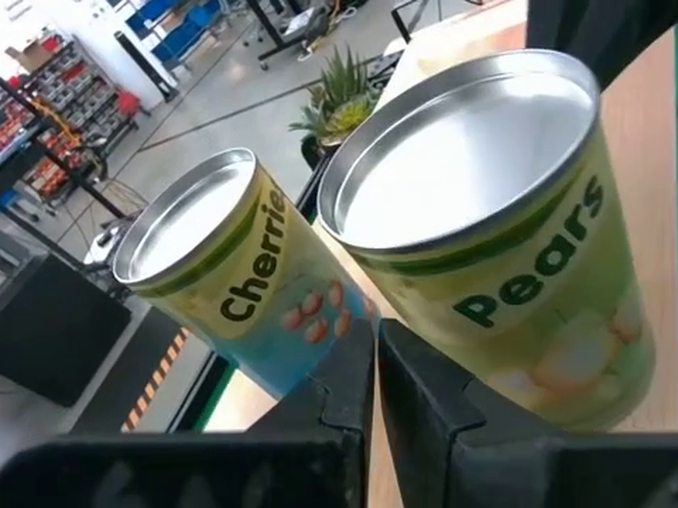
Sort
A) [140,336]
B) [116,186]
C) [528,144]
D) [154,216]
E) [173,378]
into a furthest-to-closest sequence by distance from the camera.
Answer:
[116,186] → [140,336] → [173,378] → [154,216] → [528,144]

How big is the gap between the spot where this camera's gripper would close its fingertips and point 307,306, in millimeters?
43

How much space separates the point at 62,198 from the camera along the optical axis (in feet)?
12.841

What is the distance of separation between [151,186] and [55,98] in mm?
1913

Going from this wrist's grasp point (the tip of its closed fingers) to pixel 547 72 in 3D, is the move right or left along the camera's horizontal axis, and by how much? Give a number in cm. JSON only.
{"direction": "right", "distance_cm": 4.1}

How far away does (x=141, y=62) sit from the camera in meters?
4.967

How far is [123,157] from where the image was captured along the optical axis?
4.686 meters

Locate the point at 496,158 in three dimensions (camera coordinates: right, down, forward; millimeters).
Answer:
(36, -22, 105)

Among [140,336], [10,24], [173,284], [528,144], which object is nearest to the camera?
[528,144]

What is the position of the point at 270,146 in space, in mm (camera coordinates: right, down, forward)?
(-453, -714, 3028)

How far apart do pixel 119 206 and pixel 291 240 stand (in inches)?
143.50

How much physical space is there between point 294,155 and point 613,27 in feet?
8.785

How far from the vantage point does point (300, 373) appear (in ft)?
0.510

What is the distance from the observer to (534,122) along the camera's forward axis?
10.5 centimetres

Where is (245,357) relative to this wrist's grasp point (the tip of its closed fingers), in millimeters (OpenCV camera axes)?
(-40, 14, 41)

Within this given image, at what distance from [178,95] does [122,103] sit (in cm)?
61.3

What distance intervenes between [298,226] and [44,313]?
2.443 m

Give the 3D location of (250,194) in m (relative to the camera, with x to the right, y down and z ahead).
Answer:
(-0.026, -0.018, 0.137)

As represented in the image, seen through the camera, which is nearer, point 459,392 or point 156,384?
point 459,392

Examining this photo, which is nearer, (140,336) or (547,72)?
(547,72)

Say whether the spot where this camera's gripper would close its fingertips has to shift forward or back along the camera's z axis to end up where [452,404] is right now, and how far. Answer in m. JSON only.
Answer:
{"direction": "back", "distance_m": 0.044}

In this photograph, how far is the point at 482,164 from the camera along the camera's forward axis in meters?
0.107

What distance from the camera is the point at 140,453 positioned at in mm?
35

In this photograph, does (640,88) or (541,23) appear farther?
(640,88)

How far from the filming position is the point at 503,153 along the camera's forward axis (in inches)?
4.14

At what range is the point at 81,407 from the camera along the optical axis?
213.4 centimetres

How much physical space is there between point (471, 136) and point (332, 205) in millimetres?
40
